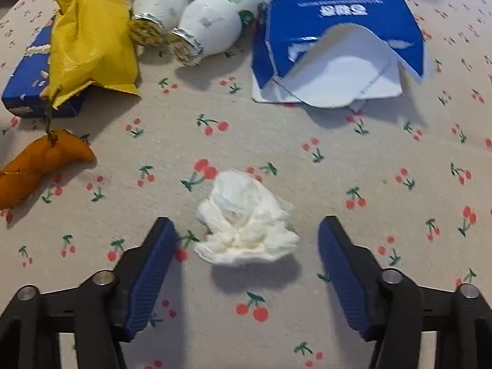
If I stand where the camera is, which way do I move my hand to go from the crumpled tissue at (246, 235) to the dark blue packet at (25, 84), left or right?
Left
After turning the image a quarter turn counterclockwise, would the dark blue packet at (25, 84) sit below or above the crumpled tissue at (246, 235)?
Below
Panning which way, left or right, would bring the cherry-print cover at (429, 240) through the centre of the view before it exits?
Right
